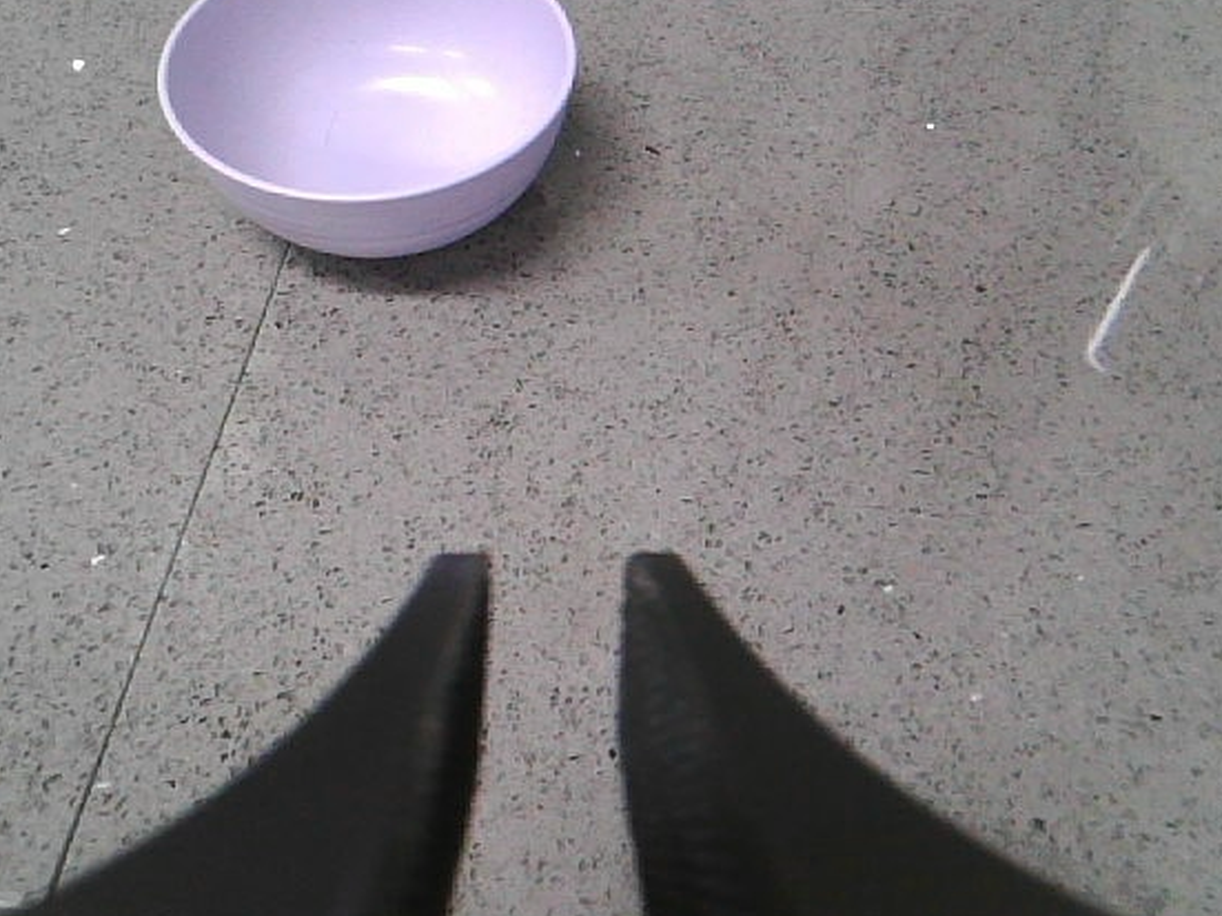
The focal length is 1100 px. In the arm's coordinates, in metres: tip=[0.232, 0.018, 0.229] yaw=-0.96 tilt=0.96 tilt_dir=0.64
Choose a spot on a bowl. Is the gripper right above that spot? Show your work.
Bowl: at (367, 89)
Spot straight below the gripper: (573, 886)
Gap right in the image ~ -0.075 m
Gap up in the image ~ 0.269 m
Image right, in the arm's axes = (cos(yaw), sin(yaw)) = (cos(-0.96), sin(-0.96)) = (0.574, -0.819)
Image up, in the arm's axes = (-sin(yaw), cos(yaw)) = (0.819, 0.574)
Move = gap right * image right + gap up * image up = -0.075 * (0.574, -0.819) + 0.269 * (0.819, 0.574) = (0.177, 0.216) m
New position = tip + move = (0.232, 0.018) + (0.177, 0.216) = (0.409, 0.234) m
Distance to move = sqrt(0.177**2 + 0.216**2) = 0.279 m
Lined up (within 0.02 m)? 0.279 >= 0.02, so no
